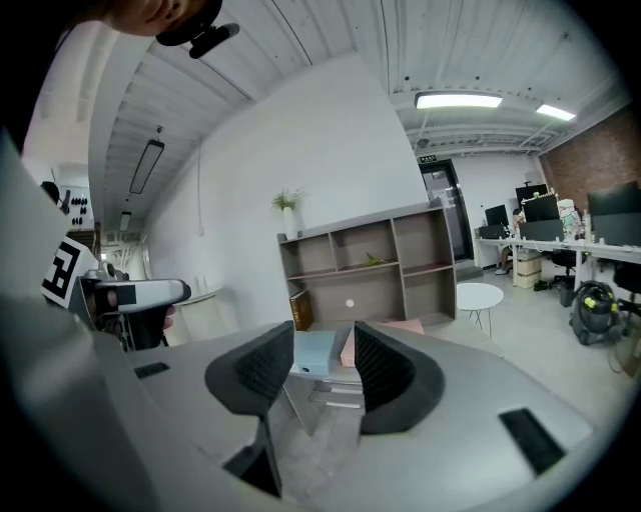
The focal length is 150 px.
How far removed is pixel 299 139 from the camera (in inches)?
35.92

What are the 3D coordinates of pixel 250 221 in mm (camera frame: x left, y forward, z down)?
(576, 1095, -228)

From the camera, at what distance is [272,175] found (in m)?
1.00

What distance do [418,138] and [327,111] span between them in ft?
6.79

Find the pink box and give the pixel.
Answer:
[407,327]

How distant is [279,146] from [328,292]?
109.4 centimetres

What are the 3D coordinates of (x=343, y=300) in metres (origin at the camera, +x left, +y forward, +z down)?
(-0.109, 0.889, 0.302)

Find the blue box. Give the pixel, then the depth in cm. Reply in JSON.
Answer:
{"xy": [312, 353], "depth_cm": 53.8}

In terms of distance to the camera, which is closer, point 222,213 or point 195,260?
point 222,213

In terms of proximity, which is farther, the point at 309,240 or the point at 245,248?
the point at 245,248

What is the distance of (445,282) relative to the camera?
26.48 inches

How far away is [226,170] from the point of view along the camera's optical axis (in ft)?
3.85

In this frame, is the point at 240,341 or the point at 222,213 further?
the point at 222,213

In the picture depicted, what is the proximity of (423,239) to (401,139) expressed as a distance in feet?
1.96

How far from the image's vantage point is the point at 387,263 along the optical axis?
67.8 cm

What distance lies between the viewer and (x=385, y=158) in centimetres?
75.4

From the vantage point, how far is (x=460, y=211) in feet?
8.78

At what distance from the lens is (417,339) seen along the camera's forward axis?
0.07m

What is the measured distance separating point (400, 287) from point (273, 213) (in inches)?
36.84
